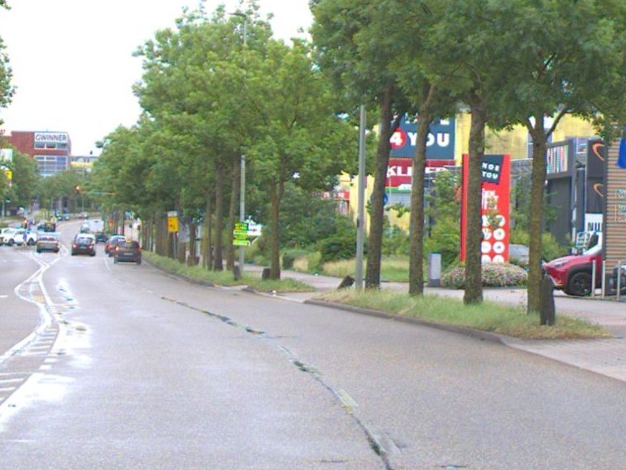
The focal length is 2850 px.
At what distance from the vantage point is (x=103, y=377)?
107ft

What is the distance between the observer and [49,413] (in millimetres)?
25818

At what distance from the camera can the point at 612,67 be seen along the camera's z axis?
4139 centimetres

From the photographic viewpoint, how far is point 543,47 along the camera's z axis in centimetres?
4136

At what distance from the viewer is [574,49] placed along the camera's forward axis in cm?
4163

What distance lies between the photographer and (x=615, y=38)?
136 feet

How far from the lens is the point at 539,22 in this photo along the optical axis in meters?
41.2

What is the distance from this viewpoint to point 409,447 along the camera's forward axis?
2220 centimetres
